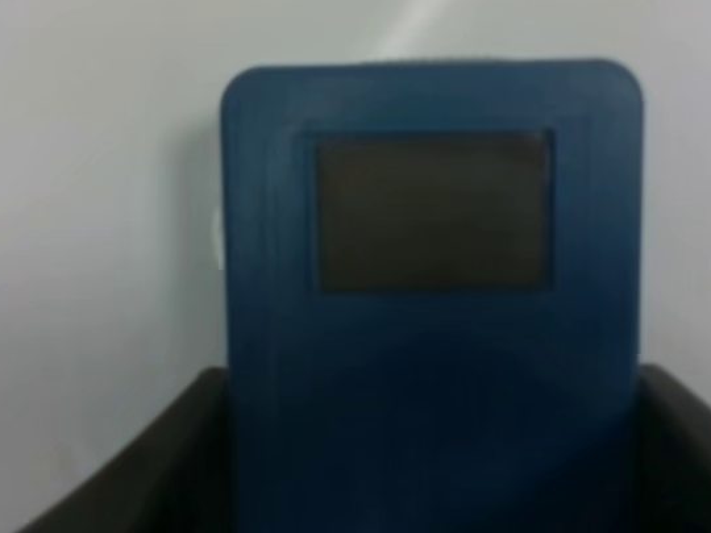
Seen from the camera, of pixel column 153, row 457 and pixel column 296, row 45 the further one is pixel column 296, row 45.
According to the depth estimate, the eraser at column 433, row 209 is 9.4 cm from the camera.
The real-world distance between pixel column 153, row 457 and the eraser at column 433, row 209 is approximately 4.2 cm.
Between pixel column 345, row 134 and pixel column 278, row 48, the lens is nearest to pixel column 345, row 134.
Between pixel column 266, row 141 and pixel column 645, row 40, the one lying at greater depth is pixel column 645, row 40.
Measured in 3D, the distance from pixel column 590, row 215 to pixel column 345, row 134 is 3.0 cm.
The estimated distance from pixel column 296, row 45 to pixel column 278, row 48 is 0.3 cm.
